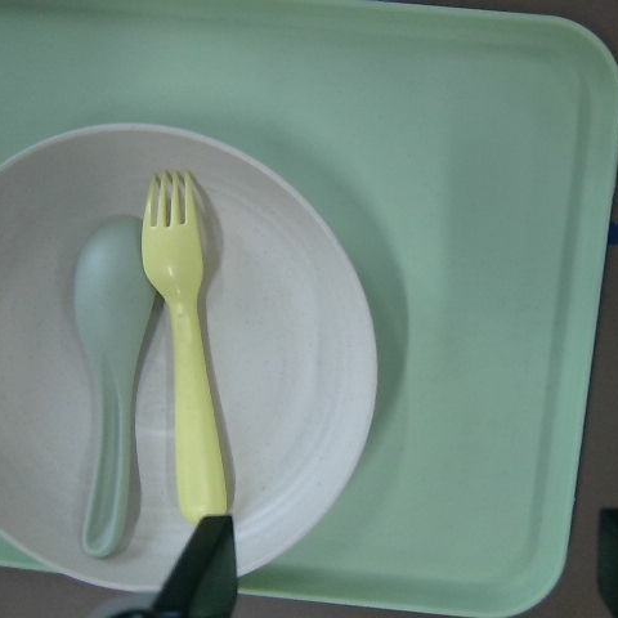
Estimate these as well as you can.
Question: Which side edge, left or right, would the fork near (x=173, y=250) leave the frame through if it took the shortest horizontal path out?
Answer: Left.

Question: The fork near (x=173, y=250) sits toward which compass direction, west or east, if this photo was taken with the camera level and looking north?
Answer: West.

